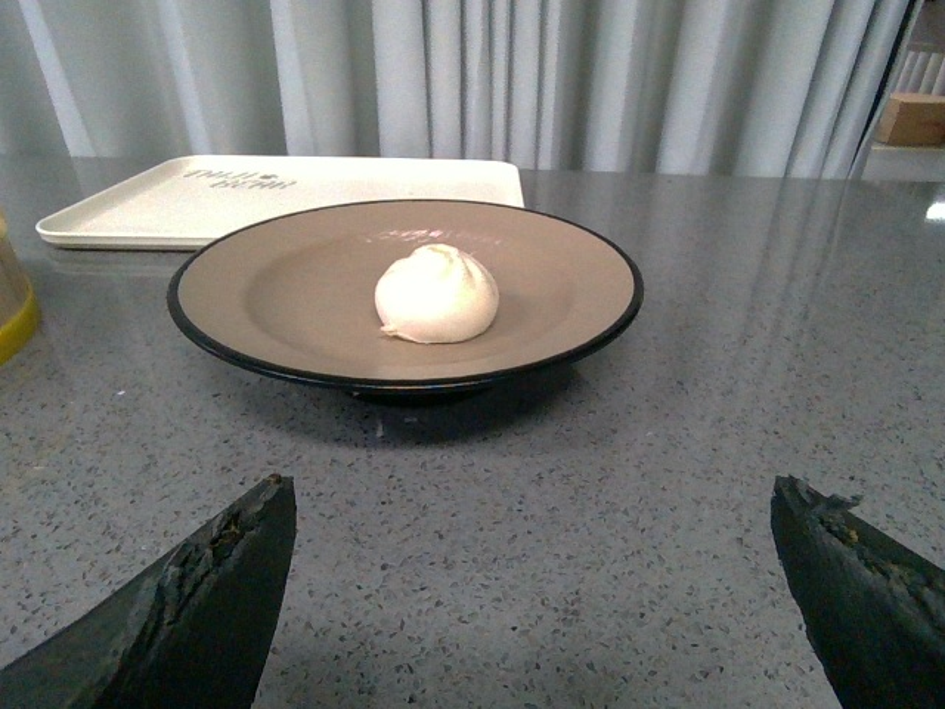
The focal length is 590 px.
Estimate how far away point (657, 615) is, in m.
0.183
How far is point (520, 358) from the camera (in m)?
0.230
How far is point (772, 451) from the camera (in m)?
0.255
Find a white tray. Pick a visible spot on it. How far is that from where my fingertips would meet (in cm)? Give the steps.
Where the fingertips would meet: pixel (519, 493), depth ≈ 10.0 cm
White tray: pixel (192, 200), depth ≈ 55.6 cm
Forward = object depth - fingertip depth = 55.6 - 10.0 = 45.6 cm
Right of the fingertips ≈ -27.4 cm
Down from the fingertips ≈ -17.6 cm
Straight-line distance = sqrt(forward^2 + right^2 + down^2) = sqrt(45.6^2 + (-27.4)^2 + (-17.6)^2) = 56.0 cm
